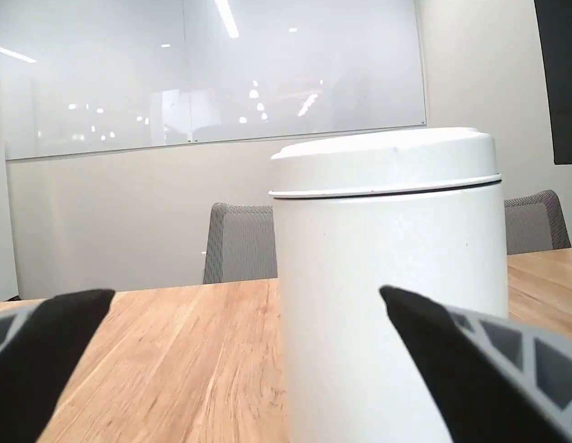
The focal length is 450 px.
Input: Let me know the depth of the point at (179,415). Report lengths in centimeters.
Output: ~46.7 cm.
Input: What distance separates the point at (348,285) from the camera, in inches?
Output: ~10.9 in.
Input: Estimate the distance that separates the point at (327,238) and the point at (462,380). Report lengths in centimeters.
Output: ~19.7 cm.
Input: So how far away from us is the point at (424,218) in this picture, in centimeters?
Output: ~26.2 cm.
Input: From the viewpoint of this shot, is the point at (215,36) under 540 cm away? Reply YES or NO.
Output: YES.
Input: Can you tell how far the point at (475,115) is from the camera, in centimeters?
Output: ~214.5 cm.
